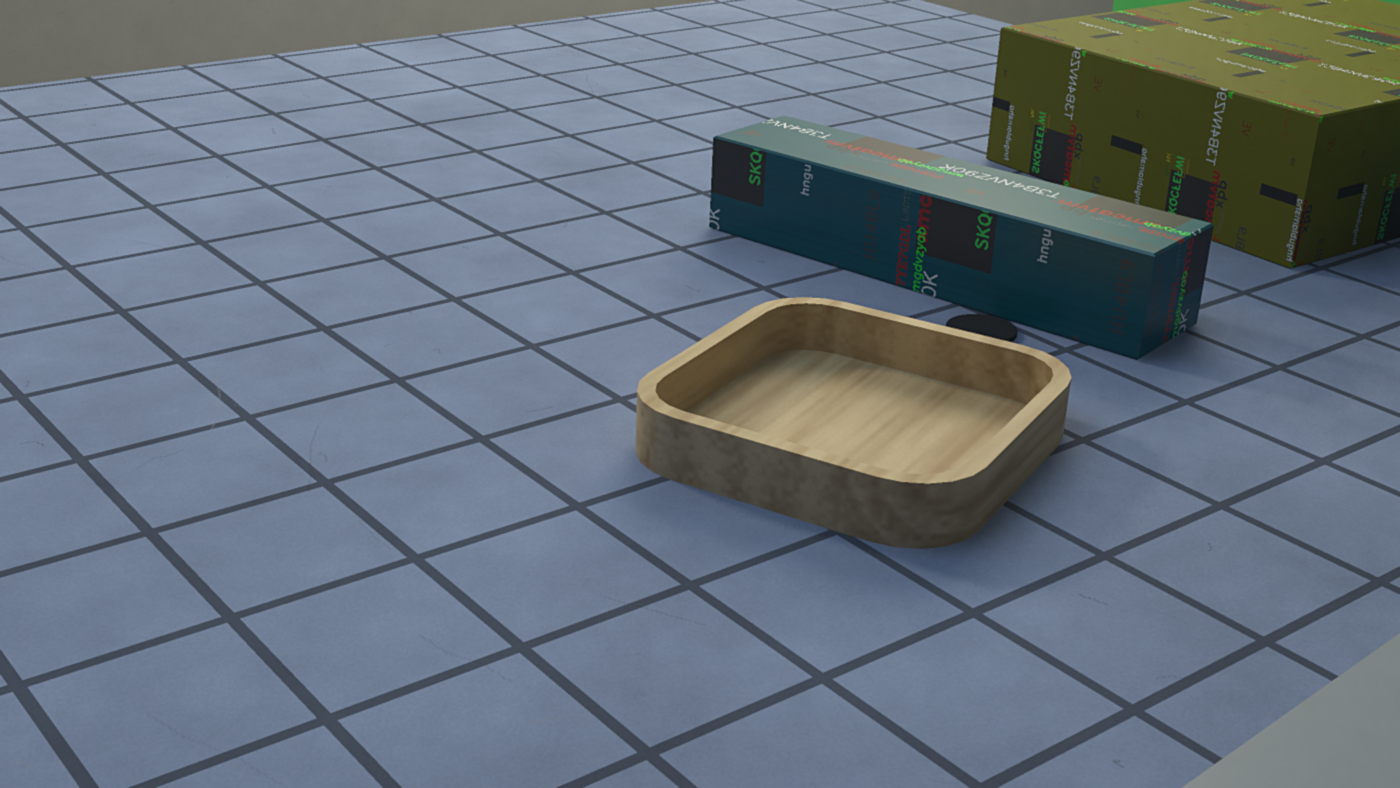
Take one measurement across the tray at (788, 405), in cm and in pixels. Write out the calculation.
True span: about 11.4 cm
Opposite edges: (651, 372), (1038, 465)
Span in pixels = sqrt((1038 - 651)^2 + (465 - 372)^2) = 398 px
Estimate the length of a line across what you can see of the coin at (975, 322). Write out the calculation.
True span: about 2.3 cm
Opposite edges: (952, 317), (1017, 332)
Span in pixels = sqrt((1017 - 952)^2 + (332 - 317)^2) = 67 px
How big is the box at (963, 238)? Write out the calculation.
True span: about 19.1 cm
Opposite edges: (711, 174), (1200, 298)
Span in pixels = sqrt((1200 - 711)^2 + (298 - 174)^2) = 504 px
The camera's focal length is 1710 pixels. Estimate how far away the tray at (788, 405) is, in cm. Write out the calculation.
Distance = focal length * true span / span in pixels = 1710 * 11.4 / 398 = 49.0 cm
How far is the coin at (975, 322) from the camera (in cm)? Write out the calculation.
Distance = focal length * true span / span in pixels = 1710 * 2.3 / 67 = 58.7 cm
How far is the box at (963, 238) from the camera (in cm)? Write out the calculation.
Distance = focal length * true span / span in pixels = 1710 * 19.1 / 504 = 64.8 cm
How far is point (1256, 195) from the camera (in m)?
0.66
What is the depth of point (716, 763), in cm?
36.1
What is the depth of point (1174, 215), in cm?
59.1
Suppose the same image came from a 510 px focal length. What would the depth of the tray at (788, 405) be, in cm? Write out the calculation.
Distance = focal length * true span / span in pixels = 510 * 11.4 / 398 = 14.6 cm
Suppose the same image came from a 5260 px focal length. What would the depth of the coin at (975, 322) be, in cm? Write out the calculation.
Distance = focal length * true span / span in pixels = 5260 * 2.3 / 67 = 180.6 cm
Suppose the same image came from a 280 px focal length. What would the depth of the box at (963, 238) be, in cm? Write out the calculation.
Distance = focal length * true span / span in pixels = 280 * 19.1 / 504 = 10.6 cm
